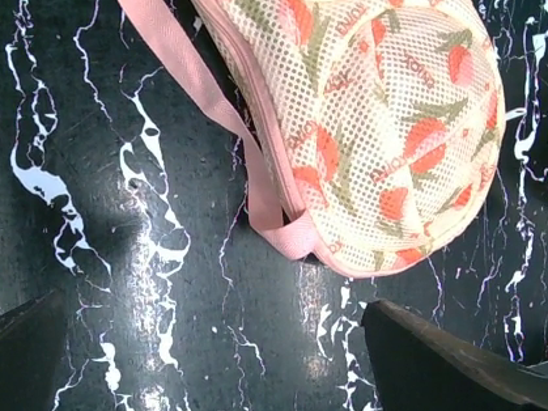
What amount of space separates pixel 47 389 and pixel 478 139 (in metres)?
0.276

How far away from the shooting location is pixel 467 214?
0.345 m

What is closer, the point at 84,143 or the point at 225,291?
the point at 84,143

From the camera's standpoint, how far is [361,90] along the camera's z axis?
273mm

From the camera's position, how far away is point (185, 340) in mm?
293

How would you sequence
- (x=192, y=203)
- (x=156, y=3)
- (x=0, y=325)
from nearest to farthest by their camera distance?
(x=0, y=325)
(x=156, y=3)
(x=192, y=203)

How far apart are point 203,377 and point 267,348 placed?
4.5cm

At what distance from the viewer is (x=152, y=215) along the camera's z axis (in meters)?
0.280

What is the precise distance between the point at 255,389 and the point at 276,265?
80mm

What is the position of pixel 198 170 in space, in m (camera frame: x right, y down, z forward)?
(-0.044, -0.020, 0.291)

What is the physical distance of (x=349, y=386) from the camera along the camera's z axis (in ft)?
1.147

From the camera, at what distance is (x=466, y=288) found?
0.392 metres

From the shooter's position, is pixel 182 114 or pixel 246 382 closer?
pixel 182 114

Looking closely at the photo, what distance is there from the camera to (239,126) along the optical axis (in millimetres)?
289

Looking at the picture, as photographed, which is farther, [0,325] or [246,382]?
[246,382]

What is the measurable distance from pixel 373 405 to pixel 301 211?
0.168 metres

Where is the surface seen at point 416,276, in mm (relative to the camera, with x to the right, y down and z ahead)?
(100, 51, 369)

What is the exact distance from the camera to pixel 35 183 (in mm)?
252

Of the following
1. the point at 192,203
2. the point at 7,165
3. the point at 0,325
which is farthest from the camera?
the point at 192,203

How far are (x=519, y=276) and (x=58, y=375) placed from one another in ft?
1.145

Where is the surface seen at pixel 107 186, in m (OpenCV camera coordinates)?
(-0.089, -0.010, 0.268)

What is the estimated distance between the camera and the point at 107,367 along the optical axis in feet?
0.897

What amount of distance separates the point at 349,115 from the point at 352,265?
0.088m
